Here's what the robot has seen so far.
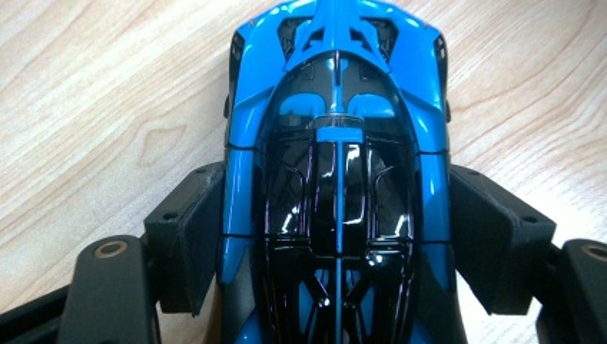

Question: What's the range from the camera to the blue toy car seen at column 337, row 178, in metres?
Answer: 0.076 m

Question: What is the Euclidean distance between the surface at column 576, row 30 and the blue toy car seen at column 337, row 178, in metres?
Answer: 0.125 m

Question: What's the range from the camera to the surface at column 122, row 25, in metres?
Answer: 0.126 m

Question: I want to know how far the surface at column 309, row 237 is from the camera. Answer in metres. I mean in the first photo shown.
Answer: 0.075 m

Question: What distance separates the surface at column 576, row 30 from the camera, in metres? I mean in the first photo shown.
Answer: 0.123 m

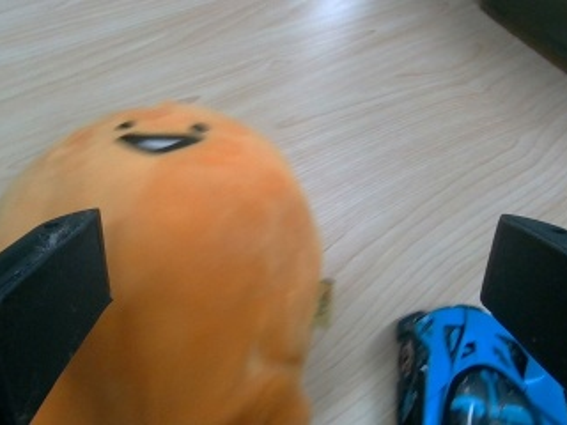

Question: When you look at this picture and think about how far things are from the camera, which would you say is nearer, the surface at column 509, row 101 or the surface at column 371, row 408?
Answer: the surface at column 371, row 408

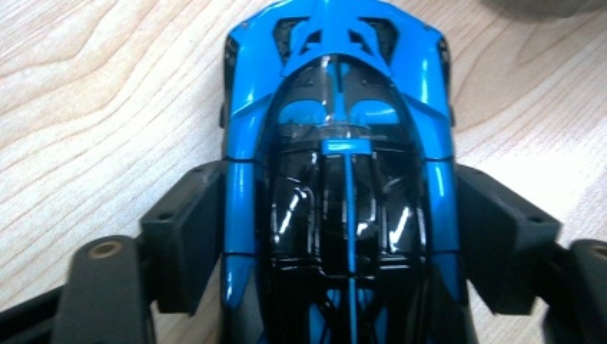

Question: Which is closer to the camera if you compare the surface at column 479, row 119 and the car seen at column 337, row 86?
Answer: the car seen at column 337, row 86

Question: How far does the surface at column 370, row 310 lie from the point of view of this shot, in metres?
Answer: 0.067 m

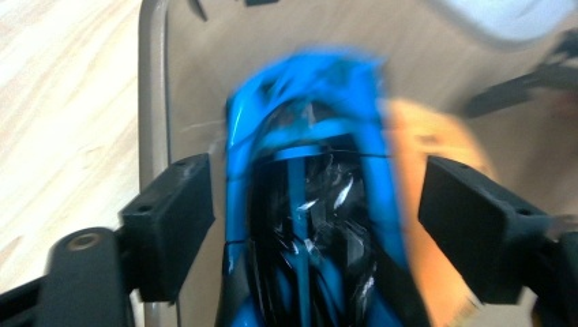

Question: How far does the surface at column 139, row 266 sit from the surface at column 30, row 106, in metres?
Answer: 0.259 m

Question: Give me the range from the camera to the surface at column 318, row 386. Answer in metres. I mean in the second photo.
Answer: 0.184 m

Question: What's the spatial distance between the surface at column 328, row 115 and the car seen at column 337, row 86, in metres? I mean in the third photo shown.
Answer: 0.008 m

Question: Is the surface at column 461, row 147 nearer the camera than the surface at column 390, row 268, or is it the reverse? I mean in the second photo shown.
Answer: the surface at column 390, row 268

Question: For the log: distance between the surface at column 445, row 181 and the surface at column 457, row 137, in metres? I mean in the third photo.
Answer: 0.045 m

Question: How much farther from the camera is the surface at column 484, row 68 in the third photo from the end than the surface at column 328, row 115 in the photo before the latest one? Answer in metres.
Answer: 0.257 m

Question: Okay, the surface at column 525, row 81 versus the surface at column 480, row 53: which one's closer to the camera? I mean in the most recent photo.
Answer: the surface at column 525, row 81

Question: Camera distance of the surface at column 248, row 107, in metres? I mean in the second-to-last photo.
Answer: 0.079 m

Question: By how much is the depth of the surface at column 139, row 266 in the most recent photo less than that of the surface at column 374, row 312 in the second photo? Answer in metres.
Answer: 0.137 m

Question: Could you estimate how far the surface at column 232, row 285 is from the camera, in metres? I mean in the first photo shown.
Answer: 0.078 m

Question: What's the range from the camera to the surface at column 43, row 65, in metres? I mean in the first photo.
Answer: 0.122 m

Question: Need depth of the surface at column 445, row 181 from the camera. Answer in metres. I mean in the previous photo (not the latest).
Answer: 0.074 m

